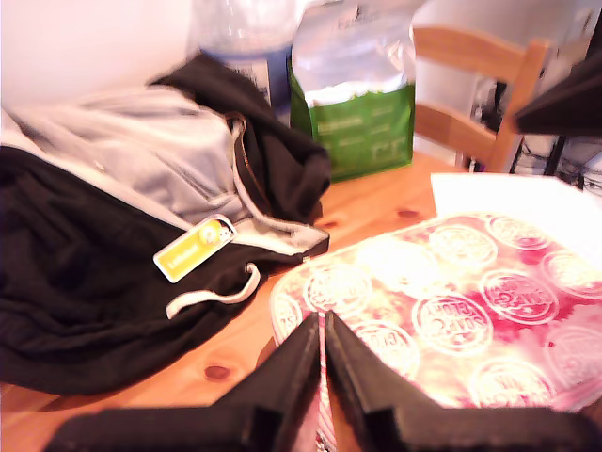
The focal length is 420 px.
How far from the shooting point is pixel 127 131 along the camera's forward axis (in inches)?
18.84

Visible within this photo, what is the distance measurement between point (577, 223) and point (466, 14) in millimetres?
758

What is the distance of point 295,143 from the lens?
553 mm

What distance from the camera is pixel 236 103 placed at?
0.549 m

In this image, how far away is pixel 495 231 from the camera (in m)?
0.389

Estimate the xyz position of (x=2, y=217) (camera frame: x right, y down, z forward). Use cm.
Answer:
(-28.0, -1.2, 39.2)

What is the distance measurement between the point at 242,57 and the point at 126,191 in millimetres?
284

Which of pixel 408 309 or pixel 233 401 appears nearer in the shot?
pixel 233 401

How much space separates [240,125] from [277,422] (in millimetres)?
504

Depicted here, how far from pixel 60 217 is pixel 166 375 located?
7.17 inches

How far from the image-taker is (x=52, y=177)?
0.418 meters

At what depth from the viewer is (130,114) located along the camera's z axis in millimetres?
532

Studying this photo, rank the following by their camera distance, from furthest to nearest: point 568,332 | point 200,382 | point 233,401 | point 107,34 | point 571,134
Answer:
1. point 107,34
2. point 200,382
3. point 568,332
4. point 571,134
5. point 233,401

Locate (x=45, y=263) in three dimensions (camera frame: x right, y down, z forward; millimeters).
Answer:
(-242, 30, 395)

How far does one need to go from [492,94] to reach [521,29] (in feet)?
0.609

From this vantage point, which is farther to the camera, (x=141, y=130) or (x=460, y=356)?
(x=141, y=130)

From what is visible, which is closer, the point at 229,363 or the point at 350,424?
the point at 350,424

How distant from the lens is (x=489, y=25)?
1.147 m

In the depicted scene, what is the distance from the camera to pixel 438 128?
0.779 meters

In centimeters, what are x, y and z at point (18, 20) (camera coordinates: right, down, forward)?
(-37.6, -27.4, 54.9)

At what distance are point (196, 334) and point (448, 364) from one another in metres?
0.239

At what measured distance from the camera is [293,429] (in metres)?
0.085

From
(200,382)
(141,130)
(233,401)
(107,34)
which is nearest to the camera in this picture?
(233,401)
